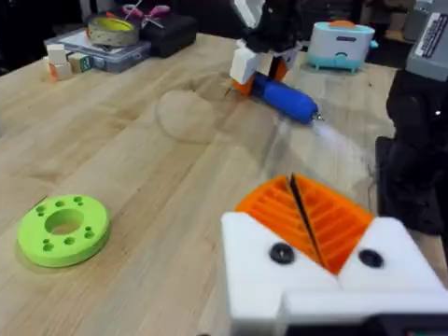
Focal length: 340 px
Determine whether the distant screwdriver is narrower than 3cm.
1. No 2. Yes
1
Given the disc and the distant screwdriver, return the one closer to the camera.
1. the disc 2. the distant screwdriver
1
